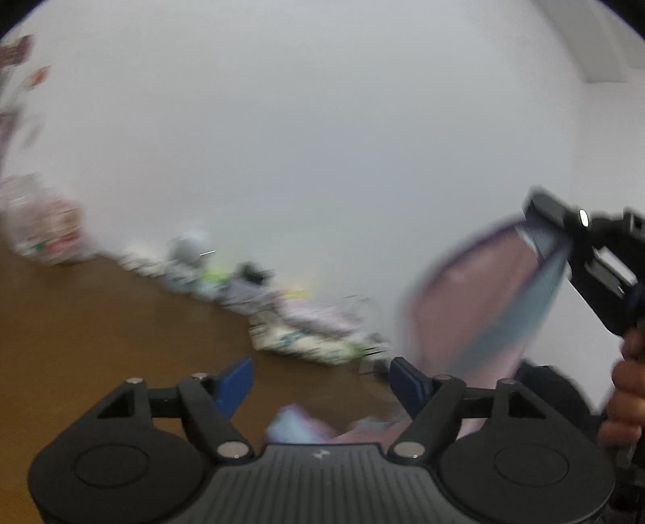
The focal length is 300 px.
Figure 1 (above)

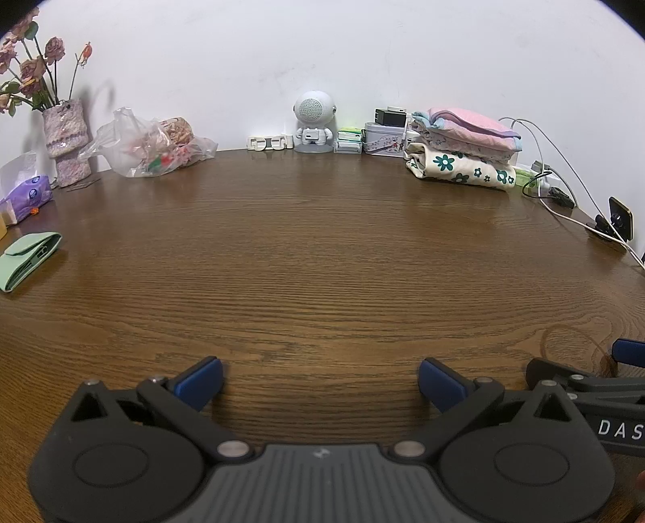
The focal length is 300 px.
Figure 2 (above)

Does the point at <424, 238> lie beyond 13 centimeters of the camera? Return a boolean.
true
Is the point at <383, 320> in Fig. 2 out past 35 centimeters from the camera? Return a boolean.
false
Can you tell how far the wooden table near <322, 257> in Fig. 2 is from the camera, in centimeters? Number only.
24.8
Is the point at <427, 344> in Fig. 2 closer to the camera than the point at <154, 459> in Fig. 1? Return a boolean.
false
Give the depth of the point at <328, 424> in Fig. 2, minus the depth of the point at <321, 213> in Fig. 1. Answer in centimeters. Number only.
-59.3
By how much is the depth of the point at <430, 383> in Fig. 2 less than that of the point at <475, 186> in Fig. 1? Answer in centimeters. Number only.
72.0
